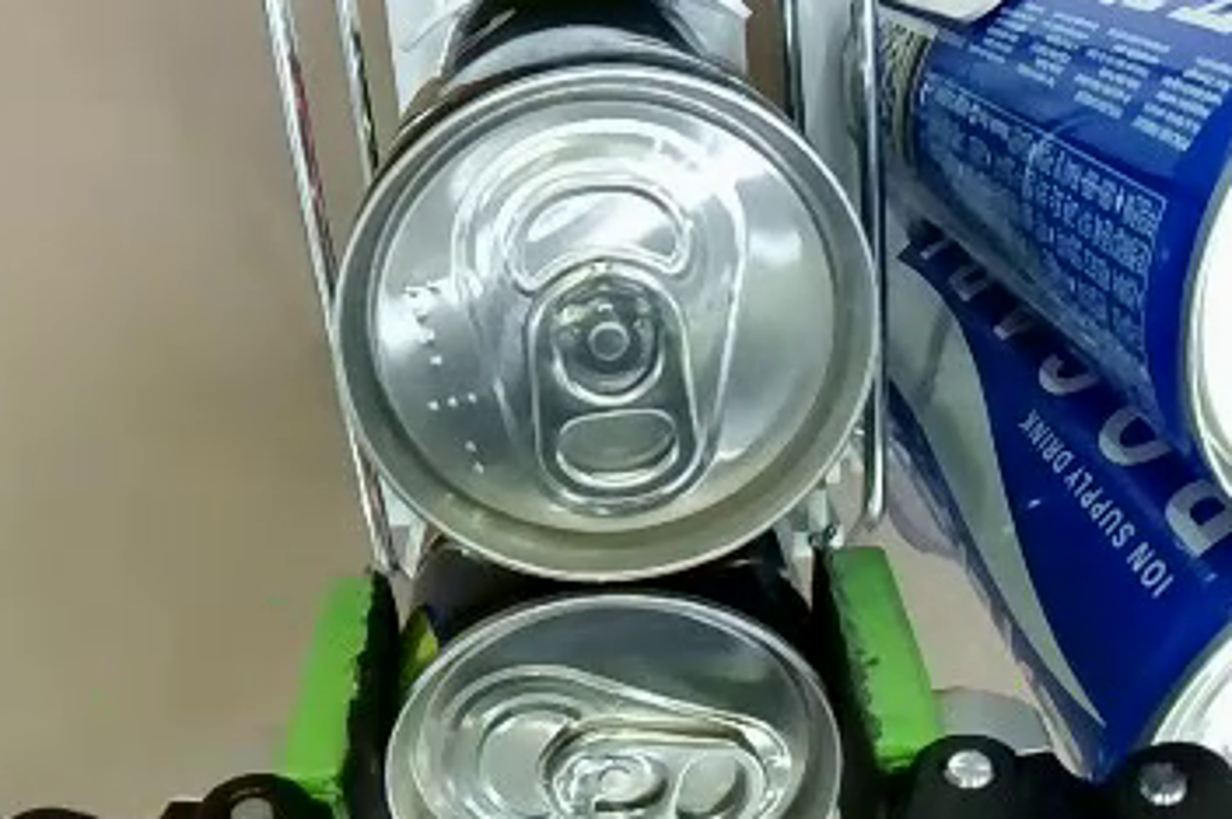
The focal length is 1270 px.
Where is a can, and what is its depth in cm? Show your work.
Pixel: (607, 302)
Edge pixels: (418, 106), (776, 518)
Apparent span = √((776 - 418)² + (518 - 106)²) = 546 px
Physical span ≈ 5.3 cm
Distance = focal length · physical span / apparent span = 1270 · 5.3 / 546 = 12.3 cm
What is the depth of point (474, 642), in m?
0.127
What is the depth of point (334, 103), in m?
0.240
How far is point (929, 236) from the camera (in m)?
0.217
